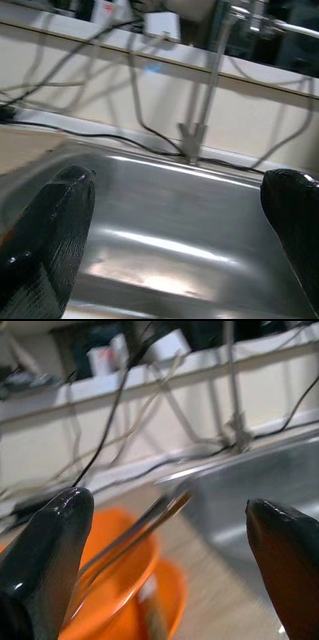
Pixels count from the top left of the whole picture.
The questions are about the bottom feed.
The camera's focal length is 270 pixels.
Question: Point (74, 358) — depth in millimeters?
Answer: 584 millimetres

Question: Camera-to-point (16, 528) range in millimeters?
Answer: 493 millimetres

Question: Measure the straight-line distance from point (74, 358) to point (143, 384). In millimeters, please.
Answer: 167 millimetres

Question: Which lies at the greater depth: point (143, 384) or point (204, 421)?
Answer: Point (204, 421)

